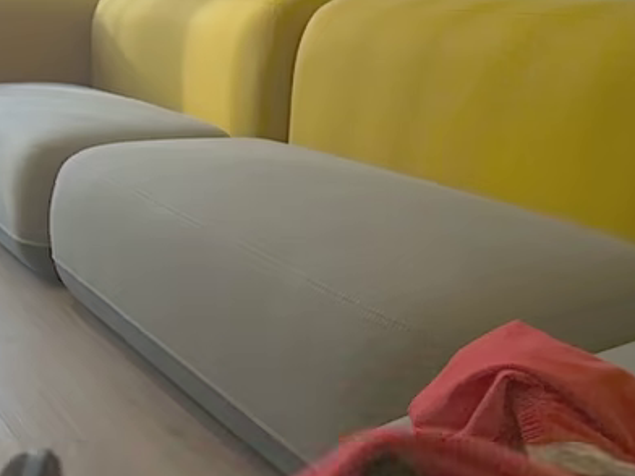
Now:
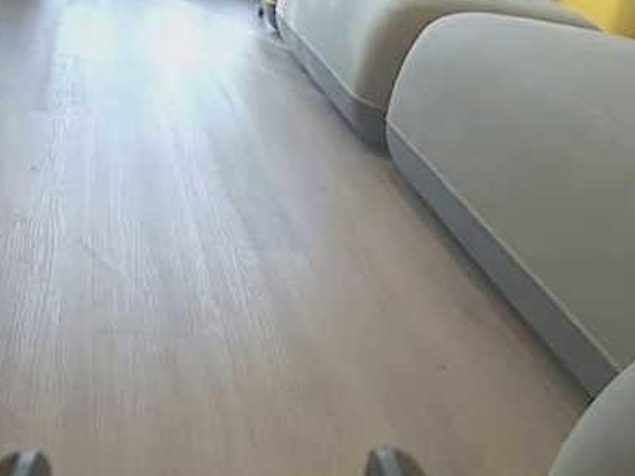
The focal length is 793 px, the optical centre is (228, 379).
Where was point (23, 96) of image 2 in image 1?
out of view
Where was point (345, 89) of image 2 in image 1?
[8, 233]
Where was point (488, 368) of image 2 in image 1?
out of view
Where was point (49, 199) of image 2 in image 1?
out of view
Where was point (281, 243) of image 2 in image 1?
out of view
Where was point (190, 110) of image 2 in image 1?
out of view
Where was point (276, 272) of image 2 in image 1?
out of view
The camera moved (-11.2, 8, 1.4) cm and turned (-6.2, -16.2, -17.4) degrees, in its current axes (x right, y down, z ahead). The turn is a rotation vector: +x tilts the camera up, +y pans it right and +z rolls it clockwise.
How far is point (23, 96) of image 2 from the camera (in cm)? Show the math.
Match in image 1: out of view, so can't triangulate
Depth ≈ 187.6 cm
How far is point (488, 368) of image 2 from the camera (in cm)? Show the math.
Match in image 1: out of view, so can't triangulate
Depth ≈ 114.3 cm
